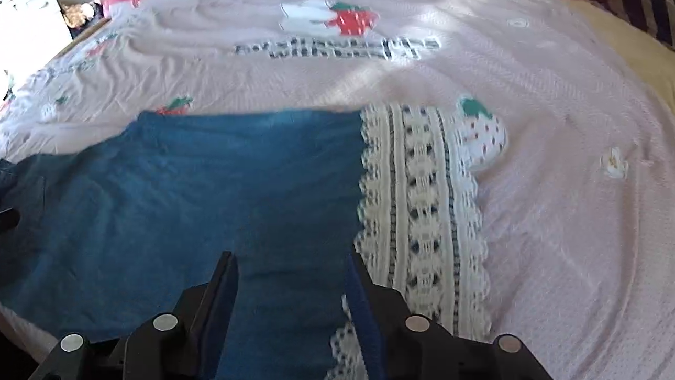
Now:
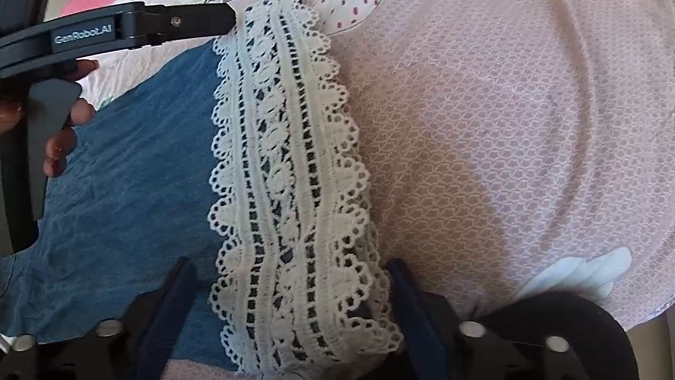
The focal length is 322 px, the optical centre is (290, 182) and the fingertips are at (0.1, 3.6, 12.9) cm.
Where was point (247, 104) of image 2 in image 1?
[400, 217]
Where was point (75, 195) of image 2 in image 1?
[150, 205]
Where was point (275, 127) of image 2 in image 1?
[428, 253]
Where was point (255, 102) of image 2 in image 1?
[408, 219]
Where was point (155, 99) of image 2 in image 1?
[268, 146]
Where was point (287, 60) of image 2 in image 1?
[445, 193]
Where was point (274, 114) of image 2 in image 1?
[428, 240]
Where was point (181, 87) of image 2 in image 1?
[307, 150]
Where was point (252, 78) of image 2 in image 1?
[407, 192]
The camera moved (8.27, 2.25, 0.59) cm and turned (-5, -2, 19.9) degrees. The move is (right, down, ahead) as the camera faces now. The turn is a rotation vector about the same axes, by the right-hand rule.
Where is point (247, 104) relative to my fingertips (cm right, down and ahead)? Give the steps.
Match in image 1: (400, 217)
Lens distortion: small
Without the rotation = (400, 217) rotated by (5, 2, -19.9) degrees = (413, 148)
Disparity in x = 413 - 247 = 166 px
Pixels from centre = 413 - 290 = 123 px
Depth = (focal length × move right - pixels from centre × move ahead) / disparity = (322 × 8.27 - 123 × 0.59) / 166 = (2662.94 - 72.57) / 166 = 2590.37 / 166 = 15.6 cm
Right of the camera = (x - centre x) × depth / focal length = (247 - 290) × 15.6 / 322 = -2.1 cm
Down from the camera = (y - centre y) × depth / focal length = (104 - 182) × 15.6 / 322 = -3.8 cm
From the fingertips = (right, down, depth) - fingertips = (-2.1, -3.8, 15.6) - (0.1, 3.6, 12.9) = (-2.2, -7.4, 2.7) cm
If I closed now, would that point be between the fingertips? no
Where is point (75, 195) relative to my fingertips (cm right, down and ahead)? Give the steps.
Match in image 1: (150, 205)
Lens distortion: too large to triangulate
Depth ≈ 21.8 cm
Right of the camera ≈ -17.5 cm
Down from the camera ≈ 1.0 cm
From the fingertips = (right, down, depth) - fingertips = (-17.5, 1.0, 21.8) - (0.1, 3.6, 12.9) = (-17.6, -2.6, 8.9) cm
If I closed now, would that point be between the fingertips? no
